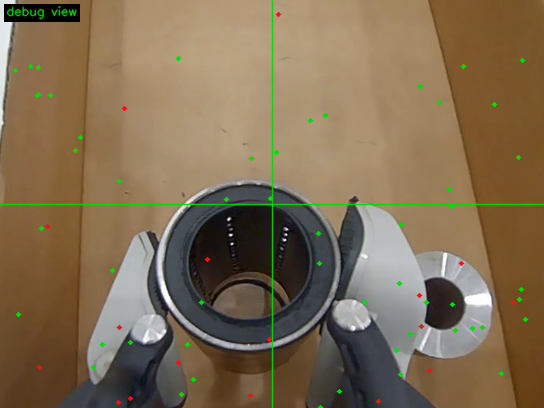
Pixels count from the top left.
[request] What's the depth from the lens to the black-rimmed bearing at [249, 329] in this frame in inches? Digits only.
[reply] 3.9
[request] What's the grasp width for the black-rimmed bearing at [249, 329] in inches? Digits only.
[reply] 2.0
